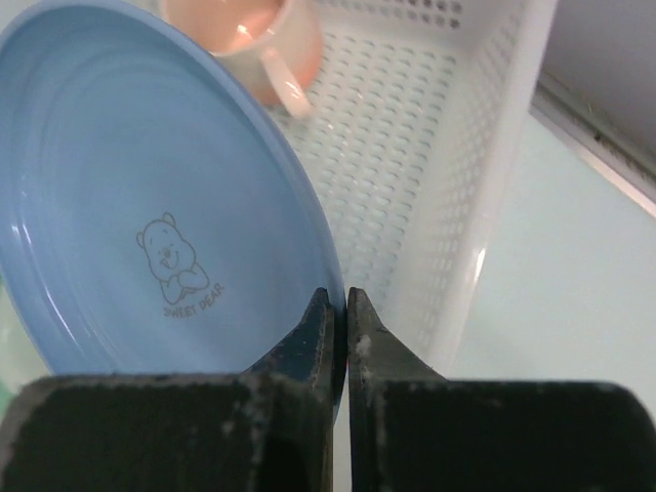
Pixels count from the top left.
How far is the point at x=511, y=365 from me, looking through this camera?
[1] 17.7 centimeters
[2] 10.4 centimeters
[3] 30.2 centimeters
3
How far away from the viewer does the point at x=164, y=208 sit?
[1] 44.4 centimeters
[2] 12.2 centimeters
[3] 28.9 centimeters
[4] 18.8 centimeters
4
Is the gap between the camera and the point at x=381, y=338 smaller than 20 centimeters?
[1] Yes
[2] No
1
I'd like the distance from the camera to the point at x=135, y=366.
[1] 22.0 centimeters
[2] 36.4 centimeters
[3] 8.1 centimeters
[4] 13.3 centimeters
1
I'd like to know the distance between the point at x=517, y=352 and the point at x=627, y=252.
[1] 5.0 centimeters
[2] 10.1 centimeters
2
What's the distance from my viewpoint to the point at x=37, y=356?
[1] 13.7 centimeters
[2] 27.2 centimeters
2
